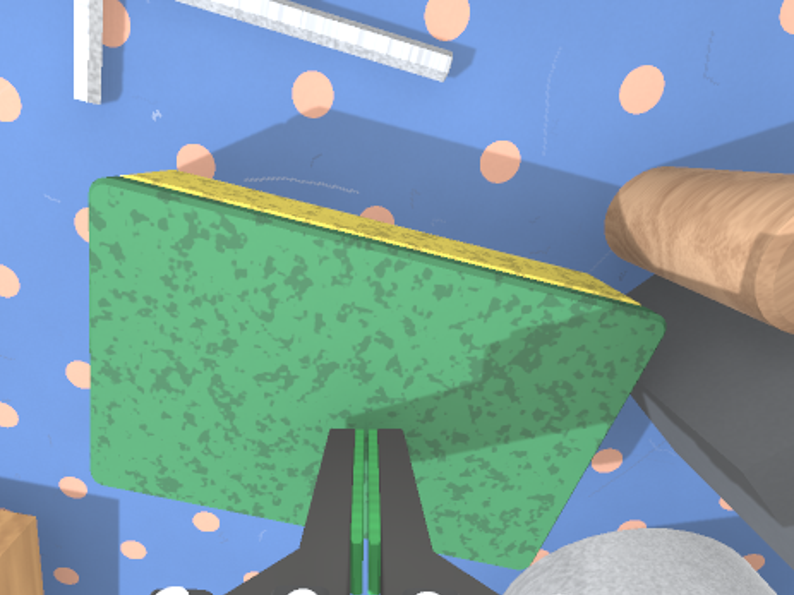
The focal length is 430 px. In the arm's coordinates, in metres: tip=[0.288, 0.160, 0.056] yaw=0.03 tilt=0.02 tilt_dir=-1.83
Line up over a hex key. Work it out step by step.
Hex key: pixel (271, 19)
Spot straight below the gripper: (366, 443)
Error right in the image ≈ -0.019 m
Error up in the image ≈ 0.080 m
Image right, in the arm's axes = (cos(yaw), sin(yaw)) = (cos(0.03), sin(0.03)) = (1.000, 0.030)
Image up, in the arm's axes = (-sin(yaw), cos(yaw)) = (-0.030, 1.000)
Move = error right × image right + error up × image up = -0.019 × (1.000, 0.030) + 0.080 × (-0.030, 1.000) = (-0.021, 0.079) m
Target = tip + move = (0.288, 0.160) + (-0.021, 0.079) = (0.267, 0.239) m
Length of the move = √((-0.021)² + 0.079²) = 0.082 m
Already lined up (within 0.02 m)? 0.082 ≥ 0.02, so no
